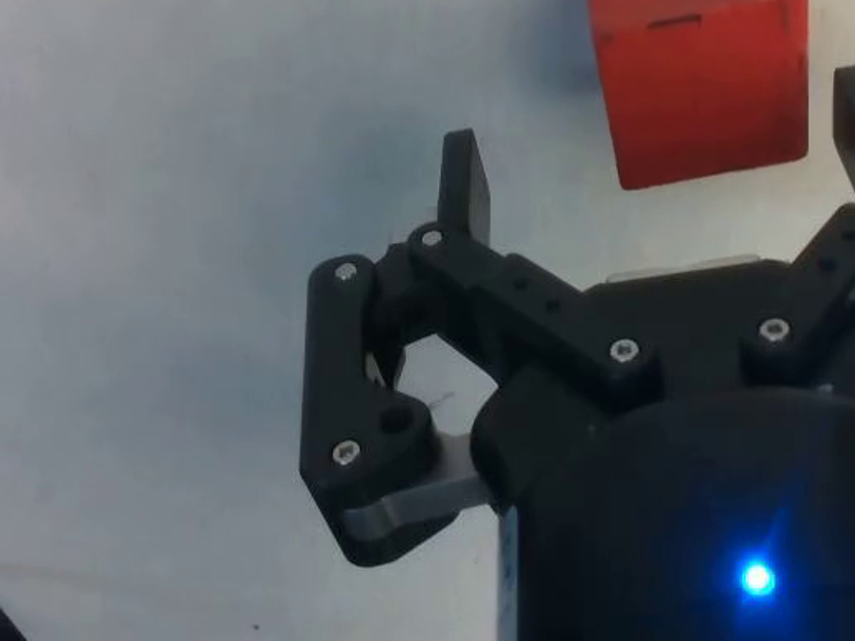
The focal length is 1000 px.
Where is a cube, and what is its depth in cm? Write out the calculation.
Location: (695, 40)
Edges: (595, 61), (807, 23)
Size in the image = √((807 - 595)² + (61 - 23)²) = 215 px
Real size ≈ 4.9 cm
Distance from the camera = focal length × real size / size in the image = 1000 × 4.9 / 215 = 22.8 cm
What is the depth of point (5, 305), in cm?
36.2
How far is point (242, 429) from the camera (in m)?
0.415
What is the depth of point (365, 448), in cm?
14.5
